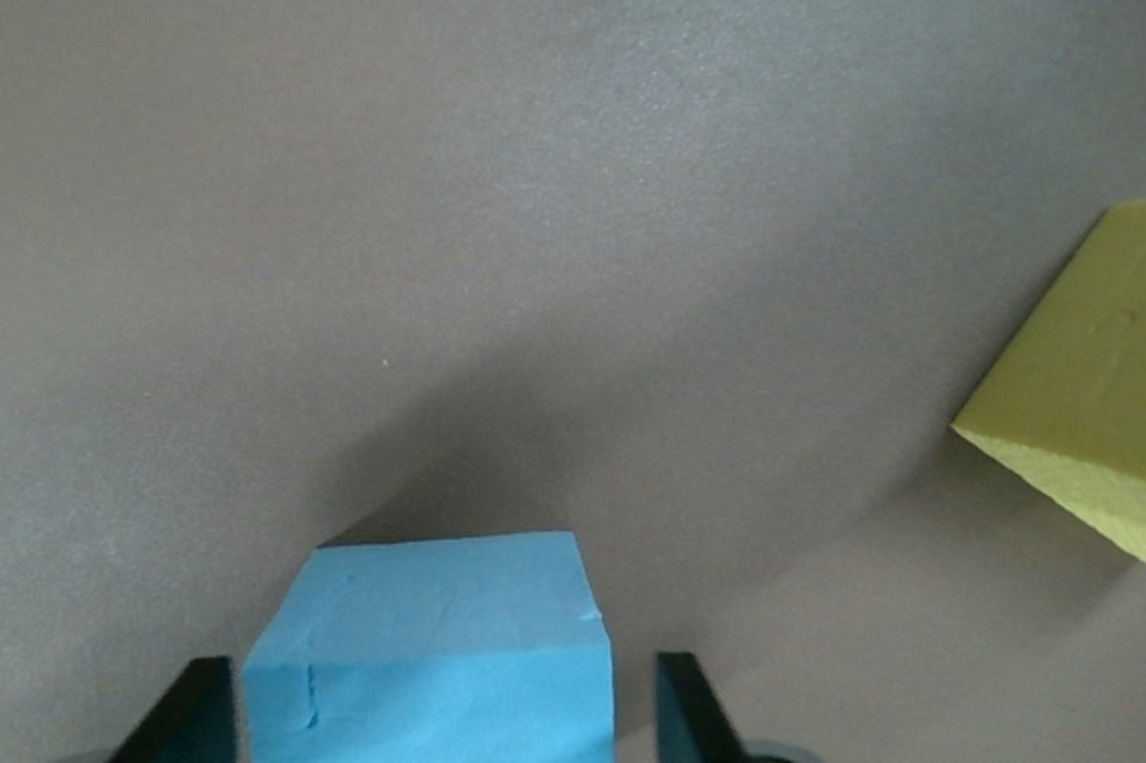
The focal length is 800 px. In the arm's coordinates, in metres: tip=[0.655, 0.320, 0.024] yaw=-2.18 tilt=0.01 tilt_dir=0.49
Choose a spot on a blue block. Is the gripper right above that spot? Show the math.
Blue block: at (431, 679)
Where the gripper would land: (444, 675)
Gap right in the image ≈ 0.000 m
Gap up in the image ≈ 0.012 m
Image right, in the arm's axes = (cos(yaw), sin(yaw)) = (cos(-2.18), sin(-2.18)) = (-0.572, -0.820)
Image up, in the arm's axes = (-sin(yaw), cos(yaw)) = (0.820, -0.572)
Move = gap right × image right + gap up × image up = 0.000 × (-0.572, -0.820) + 0.012 × (0.820, -0.572) = (0.010, -0.007) m
New position = tip + move = (0.655, 0.320) + (0.010, -0.007) = (0.665, 0.313) m
Distance to move = √(0.010² + (-0.007)²) = 0.012 m
Lined up (within 0.02 m)? 0.012 < 0.02, so yes
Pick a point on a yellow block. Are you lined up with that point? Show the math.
Yellow block: at (1060, 410)
Where the gripper would land: (444, 675)
Gap right in the image ≈ 0.126 m
Gap up in the image ≈ 0.053 m
Image right, in the arm's axes = (cos(yaw), sin(yaw)) = (cos(-2.18), sin(-2.18)) = (-0.572, -0.820)
Image up, in the arm's axes = (-sin(yaw), cos(yaw)) = (0.820, -0.572)
Move = gap right × image right + gap up × image up = 0.126 × (-0.572, -0.820) + 0.053 × (0.820, -0.572) = (-0.029, -0.134) m
New position = tip + move = (0.655, 0.320) + (-0.029, -0.134) = (0.626, 0.186) m
Distance to move = √((-0.029)² + (-0.134)²) = 0.137 m
Lined up (within 0.02 m)? 0.137 ≥ 0.02, so no
